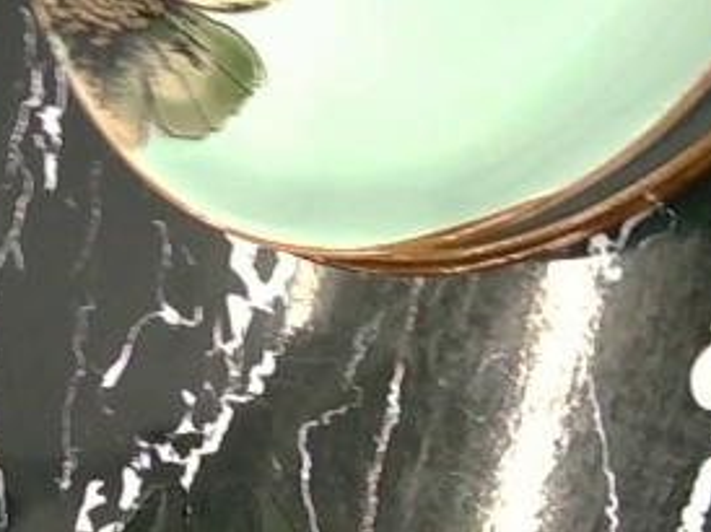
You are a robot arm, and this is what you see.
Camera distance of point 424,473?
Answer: It's roughly 25.5 cm from the lens.
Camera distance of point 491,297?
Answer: It's roughly 24.3 cm from the lens.
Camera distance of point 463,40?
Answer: It's roughly 20.6 cm from the lens.
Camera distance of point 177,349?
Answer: It's roughly 30.1 cm from the lens.
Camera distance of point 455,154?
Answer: It's roughly 20.2 cm from the lens.
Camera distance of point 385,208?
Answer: It's roughly 20.6 cm from the lens.
